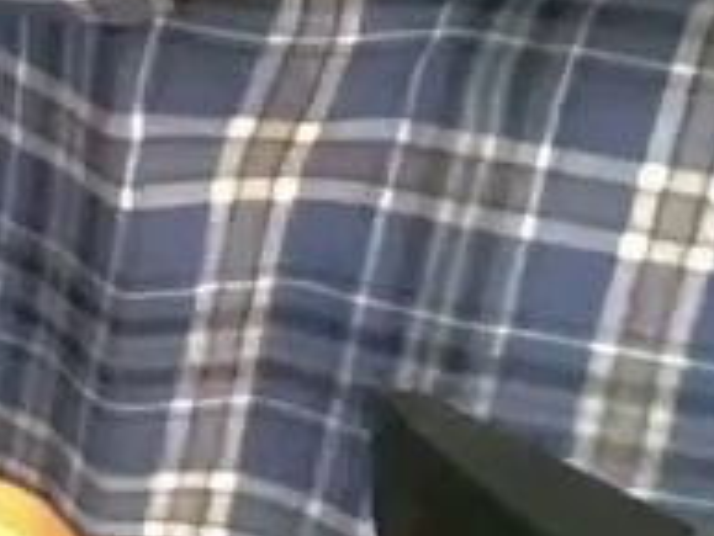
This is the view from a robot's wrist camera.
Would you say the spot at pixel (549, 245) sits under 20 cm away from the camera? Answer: nope
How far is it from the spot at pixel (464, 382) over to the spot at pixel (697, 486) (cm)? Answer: The segment joining the spot at pixel (464, 382) and the spot at pixel (697, 486) has a length of 6.8 cm.
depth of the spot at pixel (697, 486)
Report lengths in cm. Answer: The z-distance from the camera to the spot at pixel (697, 486) is 34.3 cm.
